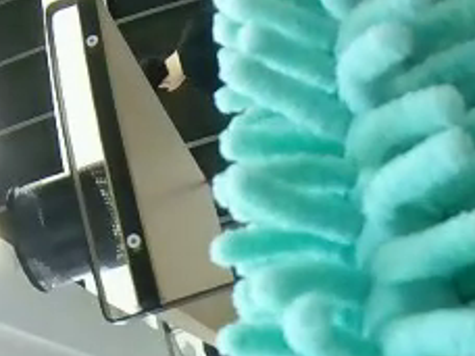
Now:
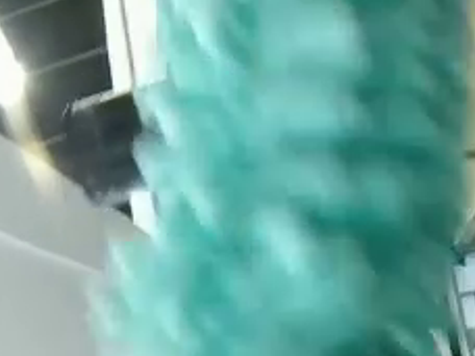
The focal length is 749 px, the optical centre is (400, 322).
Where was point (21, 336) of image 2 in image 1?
out of view
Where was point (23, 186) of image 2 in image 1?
out of view
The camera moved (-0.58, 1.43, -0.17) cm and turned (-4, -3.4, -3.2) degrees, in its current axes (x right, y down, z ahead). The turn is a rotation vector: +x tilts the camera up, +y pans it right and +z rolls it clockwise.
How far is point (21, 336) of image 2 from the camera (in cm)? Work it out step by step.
Match in image 1: out of view, so can't triangulate
Depth ≈ 275.9 cm
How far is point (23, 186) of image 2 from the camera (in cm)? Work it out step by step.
Match in image 1: out of view, so can't triangulate
Depth ≈ 294.8 cm
